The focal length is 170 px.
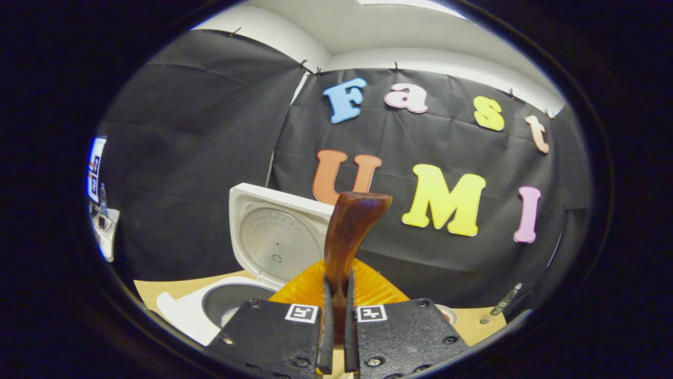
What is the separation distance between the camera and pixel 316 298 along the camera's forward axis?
0.08 meters

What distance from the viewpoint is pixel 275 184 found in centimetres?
82.8

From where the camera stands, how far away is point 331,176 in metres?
0.77

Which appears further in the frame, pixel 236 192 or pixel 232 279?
pixel 232 279

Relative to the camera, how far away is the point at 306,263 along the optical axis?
0.26m

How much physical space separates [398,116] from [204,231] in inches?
44.53

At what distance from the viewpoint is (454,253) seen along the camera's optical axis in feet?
1.75

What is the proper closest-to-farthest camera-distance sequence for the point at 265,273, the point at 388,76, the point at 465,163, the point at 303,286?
the point at 303,286 < the point at 265,273 < the point at 465,163 < the point at 388,76

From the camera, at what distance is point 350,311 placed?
0.207ft

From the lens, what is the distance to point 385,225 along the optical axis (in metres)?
0.67

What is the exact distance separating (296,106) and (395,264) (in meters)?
1.07

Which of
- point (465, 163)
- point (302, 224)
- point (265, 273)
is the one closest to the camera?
point (302, 224)

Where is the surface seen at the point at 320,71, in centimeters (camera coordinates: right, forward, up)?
(-12.0, 87.1, 95.1)

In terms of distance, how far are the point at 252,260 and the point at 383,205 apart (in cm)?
32.3

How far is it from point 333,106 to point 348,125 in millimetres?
175

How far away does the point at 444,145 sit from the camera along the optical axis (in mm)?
624

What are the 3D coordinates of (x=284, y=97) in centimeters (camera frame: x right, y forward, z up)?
(-31.1, 80.5, 63.7)

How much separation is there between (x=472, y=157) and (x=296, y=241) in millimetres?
789

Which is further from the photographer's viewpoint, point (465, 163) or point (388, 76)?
point (388, 76)

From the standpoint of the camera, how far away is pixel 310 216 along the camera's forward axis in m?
0.24

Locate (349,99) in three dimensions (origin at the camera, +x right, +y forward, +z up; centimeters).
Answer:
(6.2, 78.3, 57.5)

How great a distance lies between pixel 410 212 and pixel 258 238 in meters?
0.58
